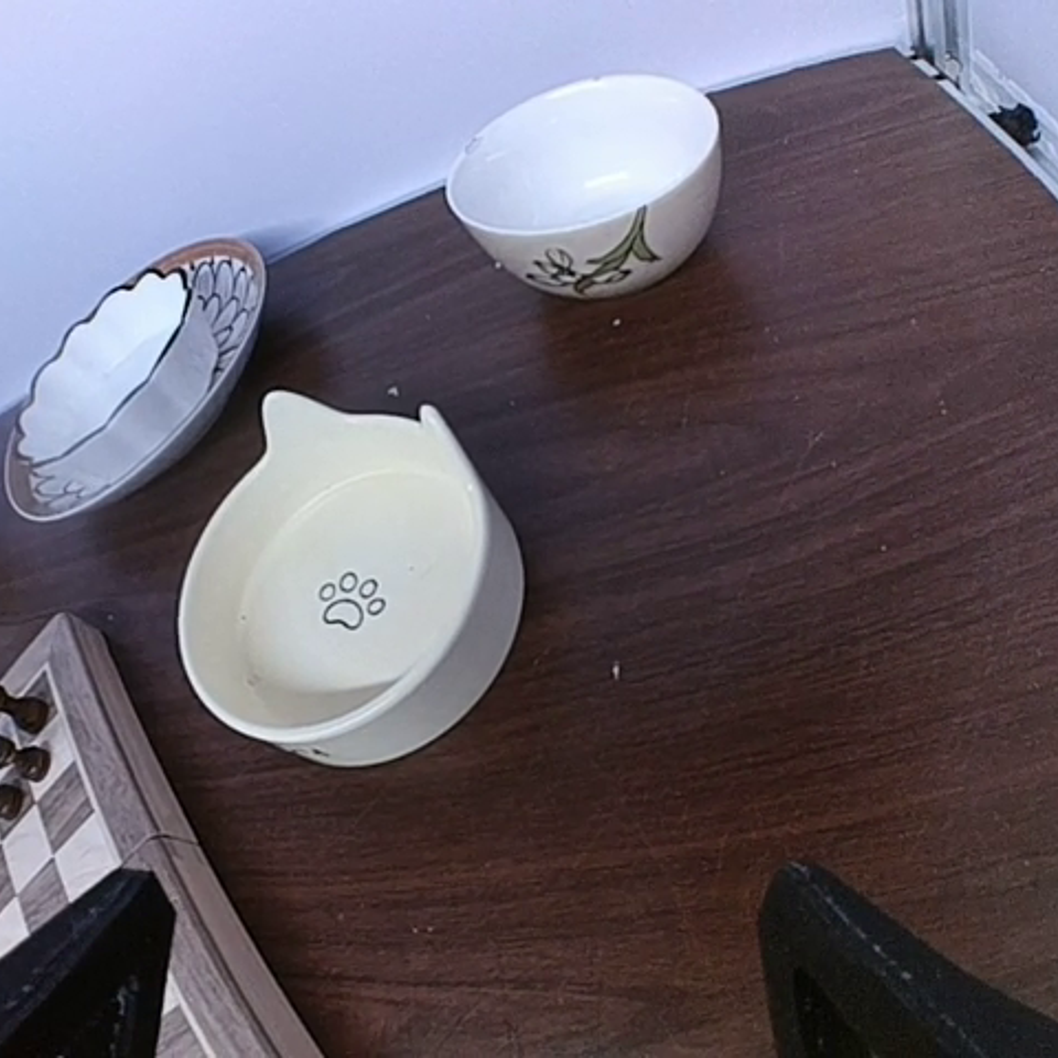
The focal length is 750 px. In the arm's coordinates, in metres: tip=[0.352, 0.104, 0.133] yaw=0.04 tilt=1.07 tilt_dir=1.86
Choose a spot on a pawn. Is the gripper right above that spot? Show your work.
Pawn: pixel (29, 710)
Spot straight below the gripper: (650, 939)
Error right in the image ≈ -0.257 m
Error up in the image ≈ 0.094 m
Image right, in the arm's axes = (cos(yaw), sin(yaw)) = (cos(0.04), sin(0.04)) = (0.999, 0.040)
Image up, in the arm's axes = (-sin(yaw), cos(yaw)) = (-0.040, 0.999)
Move = error right × image right + error up × image up = -0.257 × (0.999, 0.040) + 0.094 × (-0.040, 0.999) = (-0.261, 0.084) m
New position = tip + move = (0.352, 0.104) + (-0.261, 0.084) = (0.091, 0.188) m
Distance to move = √((-0.261)² + 0.084²) = 0.274 m
Lined up (within 0.02 m)? 0.274 ≥ 0.02, so no
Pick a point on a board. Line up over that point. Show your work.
Board: pixel (106, 814)
Spot straight below the gripper: (650, 939)
Error right in the image ≈ -0.196 m
Error up in the image ≈ 0.047 m
Image right, in the arm's axes = (cos(yaw), sin(yaw)) = (cos(0.04), sin(0.04)) = (0.999, 0.040)
Image up, in the arm's axes = (-sin(yaw), cos(yaw)) = (-0.040, 0.999)
Move = error right × image right + error up × image up = -0.196 × (0.999, 0.040) + 0.047 × (-0.040, 0.999) = (-0.198, 0.039) m
New position = tip + move = (0.352, 0.104) + (-0.198, 0.039) = (0.154, 0.143) m
Distance to move = √((-0.198)² + 0.039²) = 0.202 m
Lined up before moving (within 0.02 m)? 0.202 ≥ 0.02, so no
